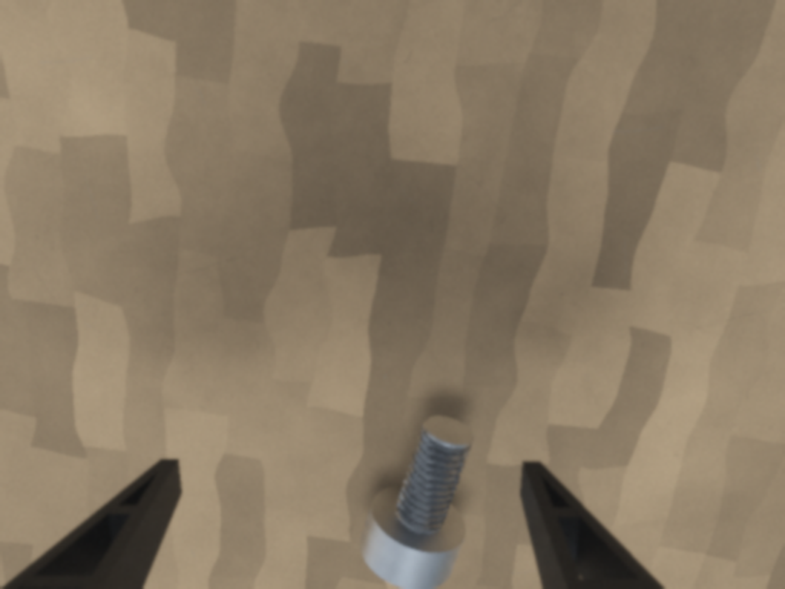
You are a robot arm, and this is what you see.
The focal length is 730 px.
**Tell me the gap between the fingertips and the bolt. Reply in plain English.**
Around 50 millimeters, I'd say.

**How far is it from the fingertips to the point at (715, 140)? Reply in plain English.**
Distance is 132 millimeters.

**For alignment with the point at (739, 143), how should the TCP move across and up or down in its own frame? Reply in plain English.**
105 millimeters right and 74 millimeters up should do it.

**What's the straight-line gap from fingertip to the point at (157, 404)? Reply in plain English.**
roughly 82 millimeters

